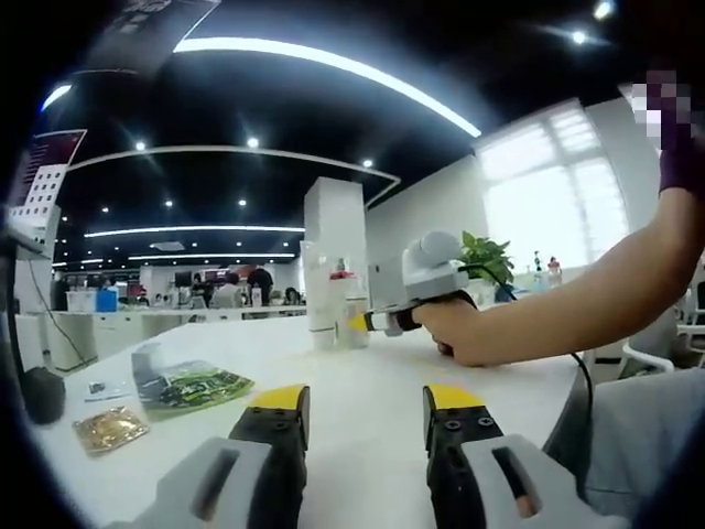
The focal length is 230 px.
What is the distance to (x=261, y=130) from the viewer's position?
1.982 meters

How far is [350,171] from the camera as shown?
9.930ft

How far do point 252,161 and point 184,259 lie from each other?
3.334 m

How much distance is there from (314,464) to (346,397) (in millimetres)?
89

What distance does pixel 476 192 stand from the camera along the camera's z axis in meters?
2.360

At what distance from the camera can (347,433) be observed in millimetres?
120

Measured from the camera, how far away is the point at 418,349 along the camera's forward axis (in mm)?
317

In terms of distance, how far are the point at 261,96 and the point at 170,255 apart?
14.357 ft

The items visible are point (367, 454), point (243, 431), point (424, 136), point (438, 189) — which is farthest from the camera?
point (438, 189)

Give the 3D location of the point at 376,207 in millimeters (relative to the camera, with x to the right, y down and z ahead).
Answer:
(240, -1218, 3914)

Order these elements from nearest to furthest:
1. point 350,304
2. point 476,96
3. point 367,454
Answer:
1. point 367,454
2. point 350,304
3. point 476,96

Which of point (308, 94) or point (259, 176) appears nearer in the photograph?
point (308, 94)

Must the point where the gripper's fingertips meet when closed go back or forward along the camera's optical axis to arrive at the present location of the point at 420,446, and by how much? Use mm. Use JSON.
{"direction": "back", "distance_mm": 26}

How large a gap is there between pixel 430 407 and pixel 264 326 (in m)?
0.718

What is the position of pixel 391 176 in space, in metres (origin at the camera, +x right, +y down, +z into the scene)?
(0.415, -1.434, 3.072)

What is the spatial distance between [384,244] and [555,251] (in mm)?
2529

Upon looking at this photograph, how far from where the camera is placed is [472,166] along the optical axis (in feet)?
7.804

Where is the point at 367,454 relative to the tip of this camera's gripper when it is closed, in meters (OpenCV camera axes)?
(0.005, 0.042, -0.028)

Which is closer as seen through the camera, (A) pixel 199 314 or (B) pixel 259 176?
(A) pixel 199 314

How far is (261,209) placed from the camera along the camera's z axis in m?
3.831

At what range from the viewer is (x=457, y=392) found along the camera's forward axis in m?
0.094

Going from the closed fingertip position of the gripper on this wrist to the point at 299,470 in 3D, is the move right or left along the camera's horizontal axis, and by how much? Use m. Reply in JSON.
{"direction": "left", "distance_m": 0.018}

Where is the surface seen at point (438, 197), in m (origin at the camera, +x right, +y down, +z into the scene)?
(1.006, -1.053, 2.820)

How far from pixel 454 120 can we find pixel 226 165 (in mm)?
2870

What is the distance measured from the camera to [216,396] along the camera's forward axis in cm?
15.2

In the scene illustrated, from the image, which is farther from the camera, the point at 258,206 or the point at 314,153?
the point at 258,206

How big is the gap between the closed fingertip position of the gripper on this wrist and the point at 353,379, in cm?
10.8
